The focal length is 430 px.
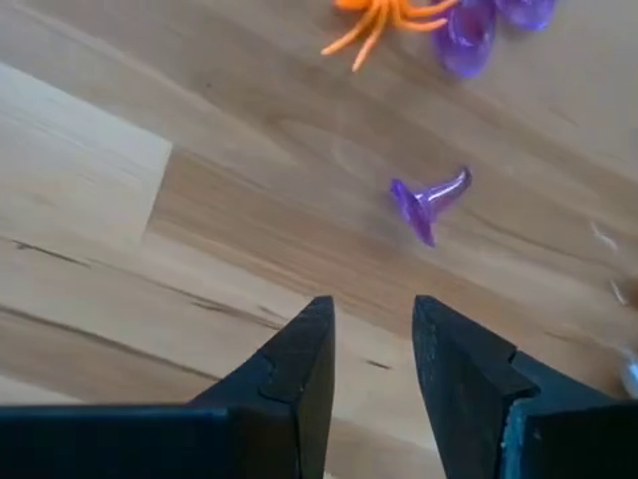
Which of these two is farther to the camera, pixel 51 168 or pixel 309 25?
pixel 51 168

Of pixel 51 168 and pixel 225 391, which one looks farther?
pixel 51 168

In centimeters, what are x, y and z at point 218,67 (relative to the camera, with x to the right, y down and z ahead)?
(-2.5, -4.4, 11.1)

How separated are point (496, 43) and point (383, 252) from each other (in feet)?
0.218

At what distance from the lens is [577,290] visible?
14.0 centimetres

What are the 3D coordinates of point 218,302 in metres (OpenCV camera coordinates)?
(-0.035, 0.022, 0.154)

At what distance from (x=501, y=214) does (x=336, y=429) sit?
0.398 feet

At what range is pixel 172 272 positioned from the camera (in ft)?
0.488

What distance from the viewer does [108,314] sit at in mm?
162

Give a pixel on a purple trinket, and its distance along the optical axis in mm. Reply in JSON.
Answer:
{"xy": [427, 204], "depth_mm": 127}

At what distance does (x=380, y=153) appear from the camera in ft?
0.393

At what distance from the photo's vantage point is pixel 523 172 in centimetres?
11.9

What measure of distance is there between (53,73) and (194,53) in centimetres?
3.9

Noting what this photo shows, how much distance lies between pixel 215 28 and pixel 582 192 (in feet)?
0.358

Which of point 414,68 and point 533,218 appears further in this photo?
point 533,218

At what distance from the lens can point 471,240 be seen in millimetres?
133

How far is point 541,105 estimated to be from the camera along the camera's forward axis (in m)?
0.109

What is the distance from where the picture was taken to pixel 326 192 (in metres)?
0.128
